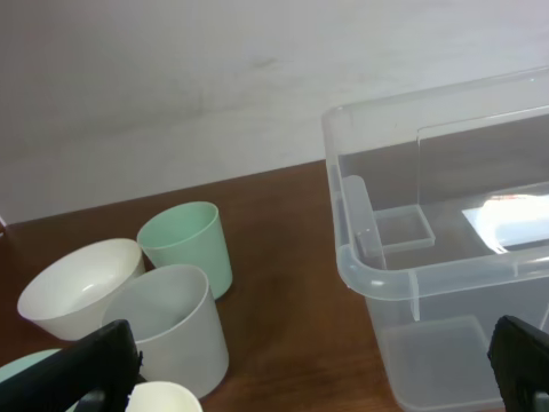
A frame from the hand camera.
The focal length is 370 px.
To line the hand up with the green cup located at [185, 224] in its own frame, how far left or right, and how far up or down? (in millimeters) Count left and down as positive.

[134, 110]

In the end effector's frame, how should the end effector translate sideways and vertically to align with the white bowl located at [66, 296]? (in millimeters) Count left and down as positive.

[271, 190]

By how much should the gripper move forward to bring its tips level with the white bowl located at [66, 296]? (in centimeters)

24.2

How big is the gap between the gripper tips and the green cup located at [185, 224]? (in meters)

0.312

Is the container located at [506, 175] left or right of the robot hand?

right

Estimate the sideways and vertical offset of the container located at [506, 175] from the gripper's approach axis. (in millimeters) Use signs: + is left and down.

[-213, 81]

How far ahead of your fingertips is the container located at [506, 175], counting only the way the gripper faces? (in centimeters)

32.2

